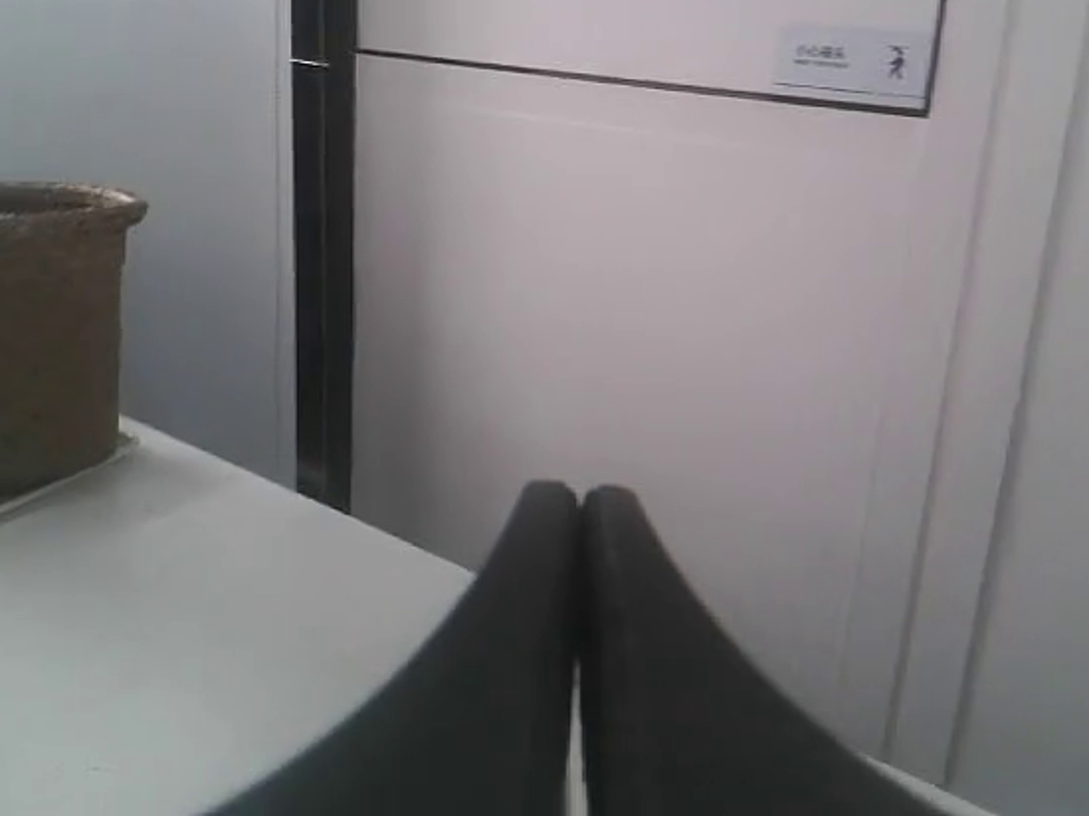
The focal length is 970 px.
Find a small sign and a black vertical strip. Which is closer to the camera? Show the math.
Small sign: at (852, 58), depth ≈ 97.6 cm
Black vertical strip: at (323, 181), depth ≈ 135.3 cm
Compare the depths: 97.6 < 135.3
Answer: small sign
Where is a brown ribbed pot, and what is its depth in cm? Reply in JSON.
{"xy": [18, 343], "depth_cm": 80.1}
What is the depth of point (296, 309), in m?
1.370
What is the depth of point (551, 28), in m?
1.161
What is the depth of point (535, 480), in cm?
129.4
